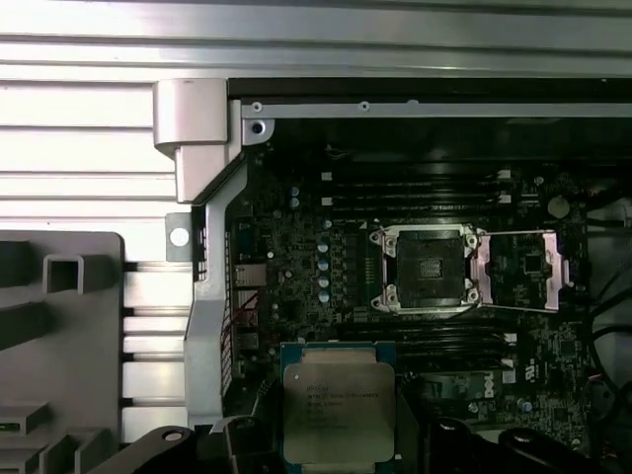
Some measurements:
Do you think the surface at (213, 204) or the surface at (419, 56) is closer to the camera?
Answer: surface at (213, 204)
Length of the straight line joining the surface at (214, 364) and the surface at (451, 374) (inches)? Leave out the unit.
Answer: 9.2
What's the 3D distance the surface at (213, 204) to the surface at (419, 56) (inches)? Leave out the unit.
Answer: 10.5
Looking at this photo, what's the depth of the surface at (214, 364) (inches)? Leave out the unit.
Answer: 7.0
